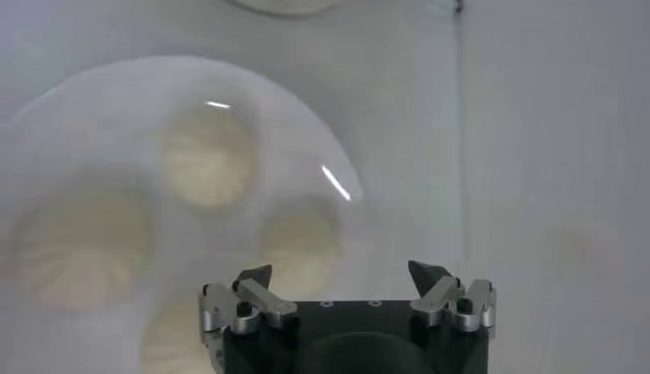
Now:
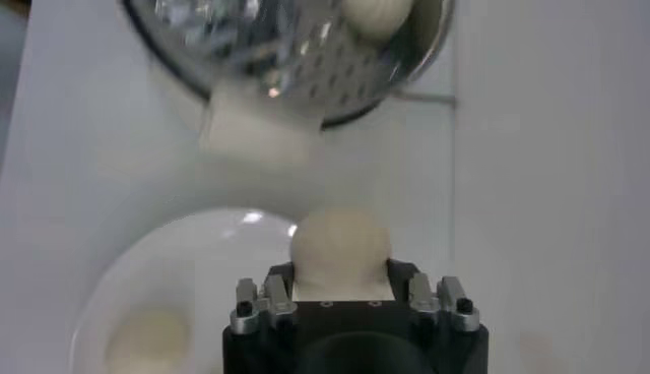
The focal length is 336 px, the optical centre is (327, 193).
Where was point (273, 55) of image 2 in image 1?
out of view
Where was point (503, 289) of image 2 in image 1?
[534, 193]
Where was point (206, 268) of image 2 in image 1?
[179, 144]
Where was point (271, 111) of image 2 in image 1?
out of view
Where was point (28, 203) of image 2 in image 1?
out of view
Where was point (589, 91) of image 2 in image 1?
out of view
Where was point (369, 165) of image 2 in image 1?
[379, 52]
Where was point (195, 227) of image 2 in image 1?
[165, 75]
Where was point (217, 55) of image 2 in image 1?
out of view
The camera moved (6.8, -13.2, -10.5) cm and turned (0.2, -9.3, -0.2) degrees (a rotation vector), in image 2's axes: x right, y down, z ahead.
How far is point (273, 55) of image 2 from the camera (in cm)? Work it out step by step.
Same point in image 1: out of view, so can't triangulate
Depth ~ 31.0 cm
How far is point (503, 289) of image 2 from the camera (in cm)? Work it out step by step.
Same point in image 1: (534, 193)
Lens distortion: small
With the camera's turn undone = (534, 193) rotated by (-0.2, 9.3, 0.2) degrees = (618, 195)
Shift in x = 618 - 503 = 115 px
Pixels from centre = 618 - 327 = 291 px
Depth = (focal length * move right - pixels from centre * move ahead) / shift = (336 * 6.8 - 291 * (-10.5)) / 115 = (2284.8 - (-3055.5)) / 115 = 5340.3 / 115 = 46.4 cm
